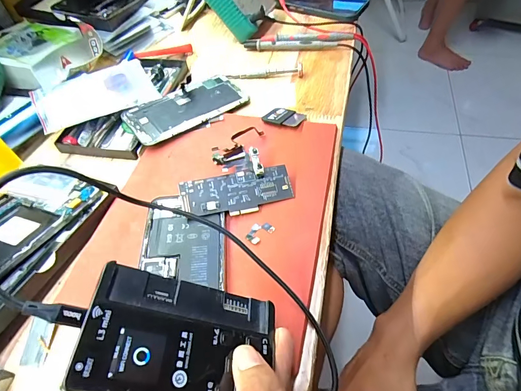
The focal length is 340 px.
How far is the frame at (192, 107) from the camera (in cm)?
38.9
